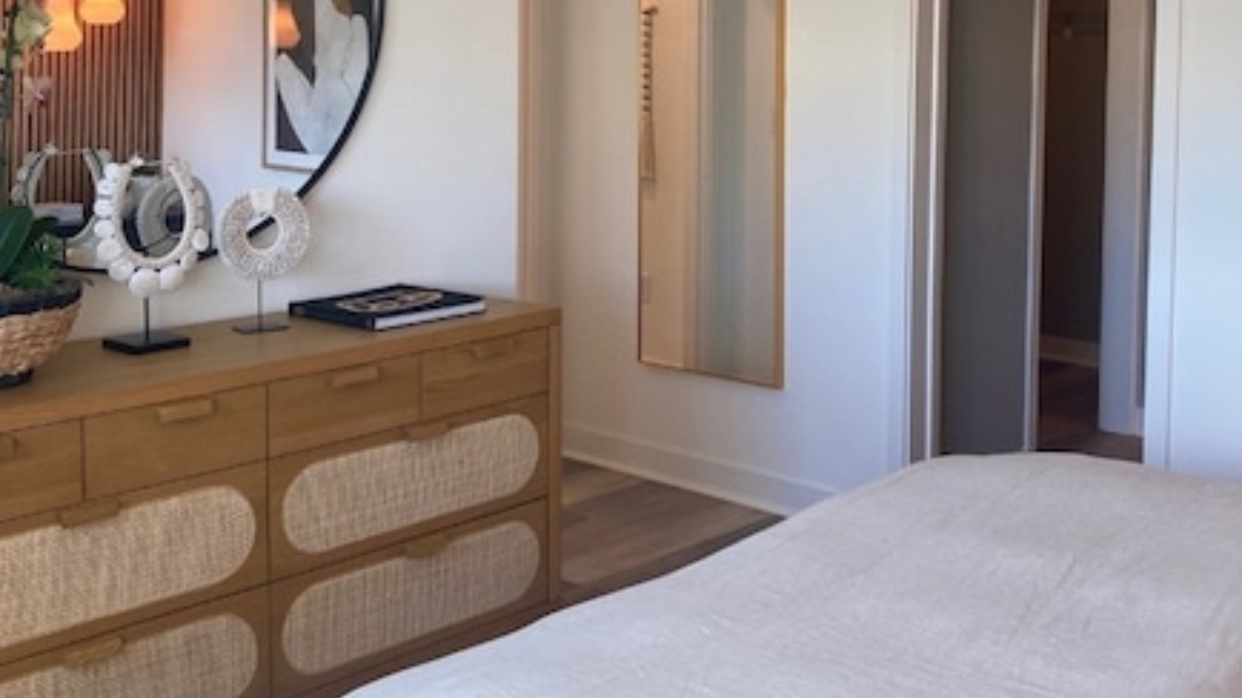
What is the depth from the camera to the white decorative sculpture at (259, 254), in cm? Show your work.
Edges: (265, 188), (265, 333)
True size across the view ≈ 29.8 cm
Apparent size = 333 - 188 = 145 px
Focal length ≈ 1480 px
Distance from the camera = focal length × true size / apparent size = 1480 × 29.8 / 145 = 304.2 cm
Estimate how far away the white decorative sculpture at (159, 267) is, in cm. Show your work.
Edges: (141, 158), (157, 353)
True size across the view ≈ 37.4 cm
Apparent size = √((157 - 141)² + (353 - 158)²) = 196 px
Distance from the camera = focal length × true size / apparent size = 1480 × 37.4 / 196 = 282.4 cm
